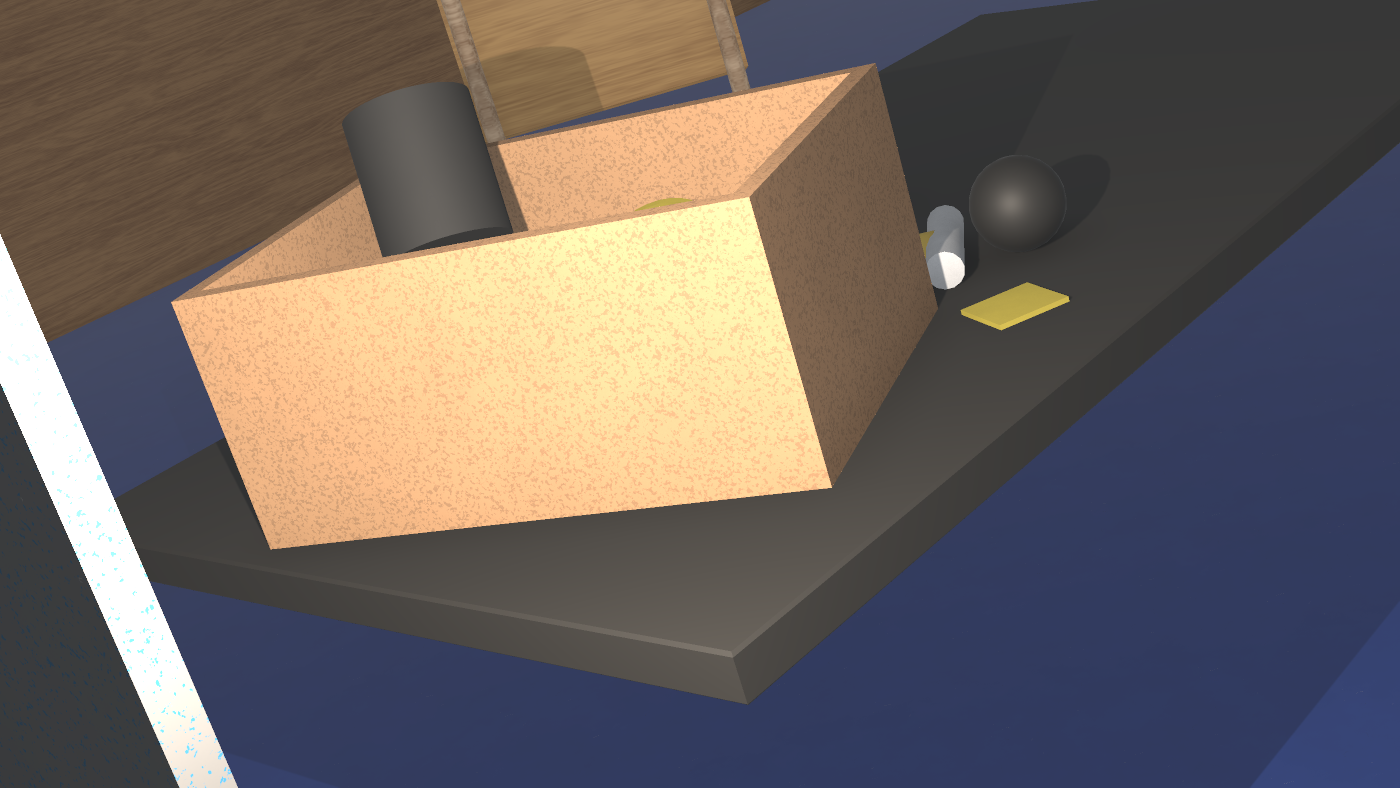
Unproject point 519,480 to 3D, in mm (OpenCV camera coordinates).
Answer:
(-105, 51, 1103)

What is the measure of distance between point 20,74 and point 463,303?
4062 millimetres

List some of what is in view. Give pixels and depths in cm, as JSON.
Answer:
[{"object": "tile", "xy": [1014, 306], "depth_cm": 120.6}]

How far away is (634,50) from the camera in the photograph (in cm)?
284.4

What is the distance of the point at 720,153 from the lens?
1245mm

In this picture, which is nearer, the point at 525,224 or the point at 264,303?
the point at 264,303

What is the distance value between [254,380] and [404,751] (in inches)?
46.83

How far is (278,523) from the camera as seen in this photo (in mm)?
1179

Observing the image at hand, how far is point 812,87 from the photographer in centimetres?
120.4

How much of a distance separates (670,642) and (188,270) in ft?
14.461

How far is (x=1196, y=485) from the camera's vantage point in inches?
90.53

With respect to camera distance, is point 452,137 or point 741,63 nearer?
point 452,137

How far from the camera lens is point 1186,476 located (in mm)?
2329

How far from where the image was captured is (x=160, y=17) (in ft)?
16.376

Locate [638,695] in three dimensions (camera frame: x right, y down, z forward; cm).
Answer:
(-7.2, 35.2, 220.7)

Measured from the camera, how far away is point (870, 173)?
3.809 ft

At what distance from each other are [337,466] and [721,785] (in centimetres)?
94.0

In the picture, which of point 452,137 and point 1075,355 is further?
point 452,137
